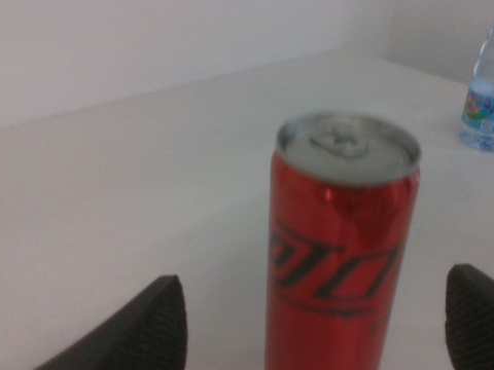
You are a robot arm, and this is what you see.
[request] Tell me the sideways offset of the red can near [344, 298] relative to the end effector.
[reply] 0.6 inches right
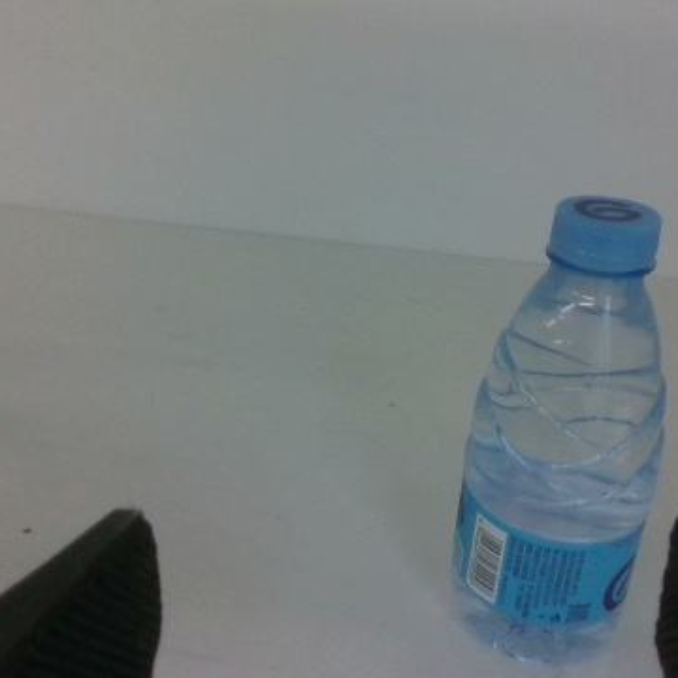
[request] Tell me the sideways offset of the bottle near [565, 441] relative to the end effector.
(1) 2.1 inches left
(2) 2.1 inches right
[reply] (2) 2.1 inches right
